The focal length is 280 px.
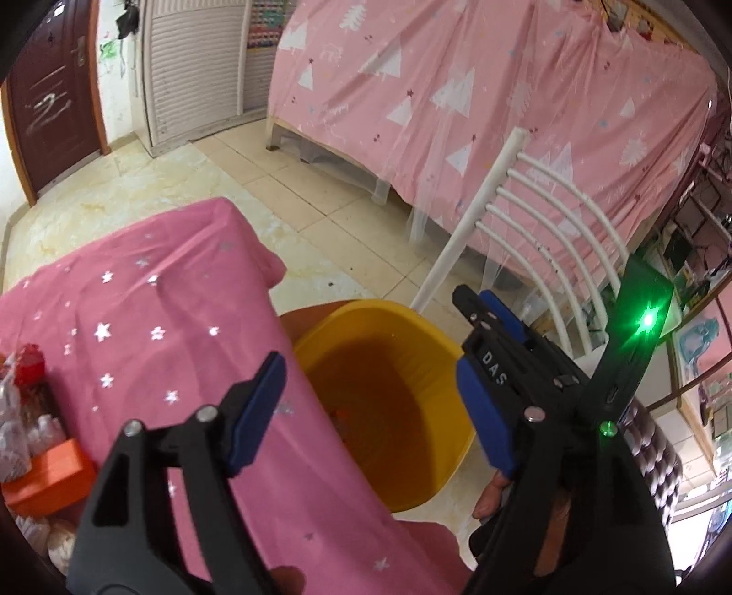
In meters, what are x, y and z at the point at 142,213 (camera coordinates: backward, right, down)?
(-1.117, -1.230, -0.412)

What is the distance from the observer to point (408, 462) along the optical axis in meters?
0.338

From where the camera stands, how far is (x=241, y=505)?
0.347 feet

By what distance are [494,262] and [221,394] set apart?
3.901 ft

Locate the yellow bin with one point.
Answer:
[438, 476]

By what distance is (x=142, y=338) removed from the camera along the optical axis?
0.141 metres

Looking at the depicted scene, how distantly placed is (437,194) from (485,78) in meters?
0.560

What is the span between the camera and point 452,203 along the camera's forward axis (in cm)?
112.0

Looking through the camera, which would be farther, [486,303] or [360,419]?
[360,419]

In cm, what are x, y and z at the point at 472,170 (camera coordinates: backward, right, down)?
(-101.6, 41.6, -48.0)

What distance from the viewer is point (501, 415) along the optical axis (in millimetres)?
68

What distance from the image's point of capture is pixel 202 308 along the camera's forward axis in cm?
16.8

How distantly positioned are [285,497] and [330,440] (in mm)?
44

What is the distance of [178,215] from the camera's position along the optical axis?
0.675 ft

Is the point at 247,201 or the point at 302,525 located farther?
the point at 247,201

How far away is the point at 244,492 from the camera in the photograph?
11.1 cm

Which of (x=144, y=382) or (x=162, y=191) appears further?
(x=162, y=191)

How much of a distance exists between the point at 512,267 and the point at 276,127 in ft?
5.294
